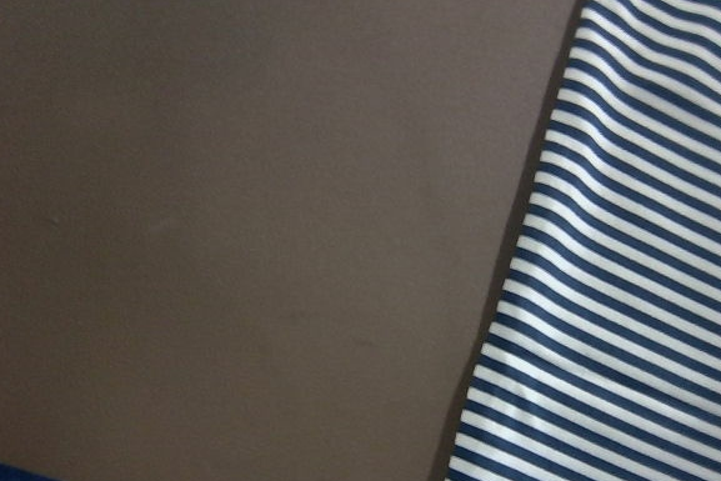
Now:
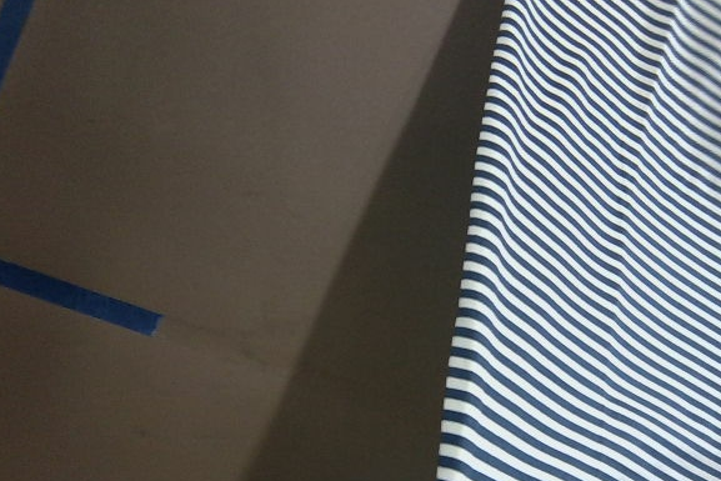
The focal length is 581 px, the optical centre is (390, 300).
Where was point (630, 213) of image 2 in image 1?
out of view
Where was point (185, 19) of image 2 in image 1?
[192, 68]
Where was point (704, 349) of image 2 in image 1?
out of view
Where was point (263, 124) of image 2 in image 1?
[309, 212]
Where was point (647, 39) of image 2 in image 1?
out of view
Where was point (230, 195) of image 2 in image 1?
[264, 321]
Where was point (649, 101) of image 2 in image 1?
out of view
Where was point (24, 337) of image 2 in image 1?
out of view
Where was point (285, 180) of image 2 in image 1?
[345, 293]
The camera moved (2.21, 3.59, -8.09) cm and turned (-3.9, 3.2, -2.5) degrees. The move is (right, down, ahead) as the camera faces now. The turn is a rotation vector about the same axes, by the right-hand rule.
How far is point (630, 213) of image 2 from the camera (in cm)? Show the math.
Match in image 1: out of view, so can't triangulate
Depth ≈ 25.4 cm
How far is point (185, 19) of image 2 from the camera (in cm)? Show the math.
Match in image 1: (192, 68)
Lens distortion: small
Corrected for the turn = (192, 68) rotated by (3.9, -3.2, 2.5) degrees = (160, 6)
Disparity in x = 160 - 185 = -25 px
Pixels from centre = 160 - 390 = -230 px
Depth = (focal length * move right - pixels from centre * move ahead) / disparity = (581 * 2.21 - (-230) * (-8.09)) / (-25) = (1284.01 - 1860.7) / (-25) = -576.69 / (-25) = 23.1 cm
